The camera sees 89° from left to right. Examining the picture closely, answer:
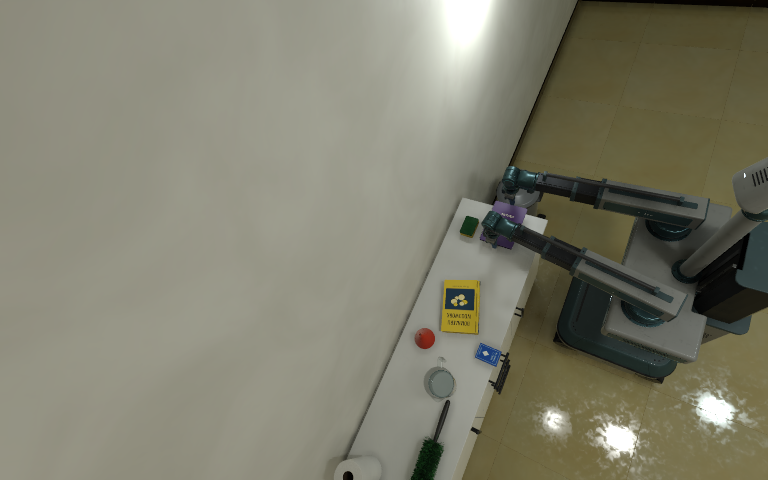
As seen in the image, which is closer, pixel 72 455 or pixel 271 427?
pixel 72 455

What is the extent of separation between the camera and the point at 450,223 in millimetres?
1989

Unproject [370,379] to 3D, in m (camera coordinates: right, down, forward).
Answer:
(-0.057, 0.589, 1.663)

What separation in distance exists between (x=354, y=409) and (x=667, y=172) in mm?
2424

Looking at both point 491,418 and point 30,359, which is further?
point 491,418

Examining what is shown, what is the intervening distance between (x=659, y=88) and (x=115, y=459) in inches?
137.82

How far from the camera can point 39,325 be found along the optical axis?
52.1 cm

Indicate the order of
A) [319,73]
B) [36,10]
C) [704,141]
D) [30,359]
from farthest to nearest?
[704,141], [319,73], [30,359], [36,10]

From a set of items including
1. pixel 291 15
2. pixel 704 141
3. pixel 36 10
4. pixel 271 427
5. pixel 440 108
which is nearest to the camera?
pixel 36 10

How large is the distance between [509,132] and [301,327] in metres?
1.99

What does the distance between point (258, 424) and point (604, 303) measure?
1847 millimetres

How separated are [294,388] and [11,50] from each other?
0.97 metres

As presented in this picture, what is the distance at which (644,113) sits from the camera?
273.1 cm

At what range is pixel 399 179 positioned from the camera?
1.33m

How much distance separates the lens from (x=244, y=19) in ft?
2.12

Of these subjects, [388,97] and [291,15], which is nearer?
[291,15]

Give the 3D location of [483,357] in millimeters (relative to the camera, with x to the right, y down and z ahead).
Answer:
(415, 490, 1642)

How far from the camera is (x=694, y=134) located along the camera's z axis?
2.57 metres

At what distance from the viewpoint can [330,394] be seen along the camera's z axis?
136.5cm

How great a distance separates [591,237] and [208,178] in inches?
96.30

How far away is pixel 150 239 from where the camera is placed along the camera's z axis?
620 mm

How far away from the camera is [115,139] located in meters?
0.53

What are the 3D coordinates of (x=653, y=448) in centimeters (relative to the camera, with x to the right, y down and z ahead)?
(137.1, 106.1, 200.2)
